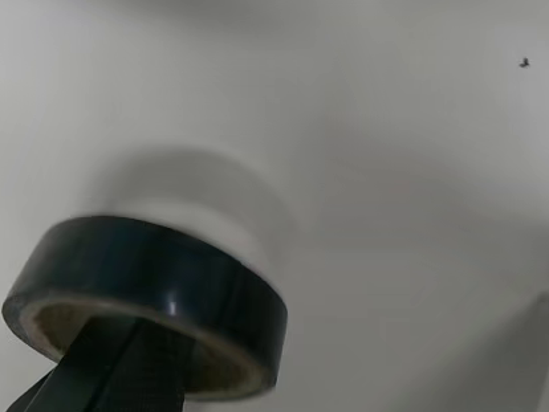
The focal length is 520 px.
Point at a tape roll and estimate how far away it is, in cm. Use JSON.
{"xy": [171, 289], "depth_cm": 7.1}
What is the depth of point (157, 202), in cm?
9.5
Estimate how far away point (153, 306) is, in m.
0.070
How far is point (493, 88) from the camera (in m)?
0.095
